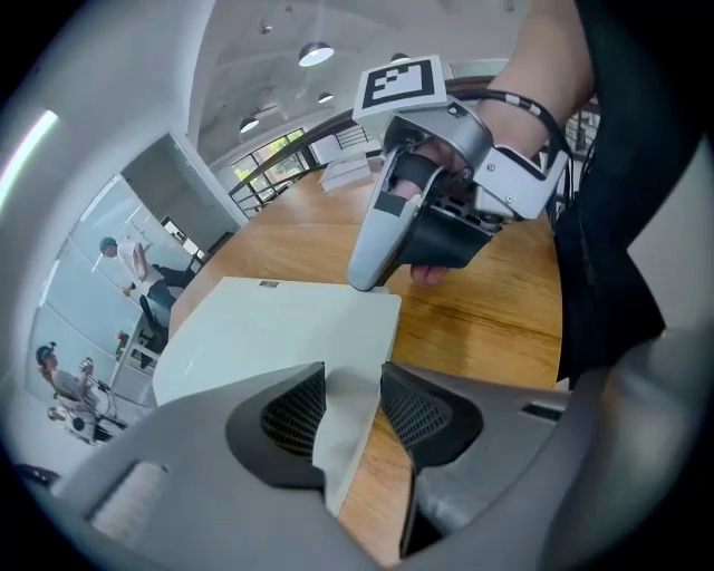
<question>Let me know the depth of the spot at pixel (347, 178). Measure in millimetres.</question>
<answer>around 520 millimetres</answer>
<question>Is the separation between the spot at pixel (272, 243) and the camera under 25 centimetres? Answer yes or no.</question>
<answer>no</answer>
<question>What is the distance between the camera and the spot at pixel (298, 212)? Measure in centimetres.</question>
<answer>around 52.4 centimetres</answer>
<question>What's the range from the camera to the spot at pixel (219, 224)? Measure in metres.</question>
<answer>around 4.206 metres</answer>
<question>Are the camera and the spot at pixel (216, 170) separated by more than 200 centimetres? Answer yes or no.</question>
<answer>yes</answer>
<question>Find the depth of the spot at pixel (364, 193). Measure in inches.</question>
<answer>around 17.1 inches</answer>
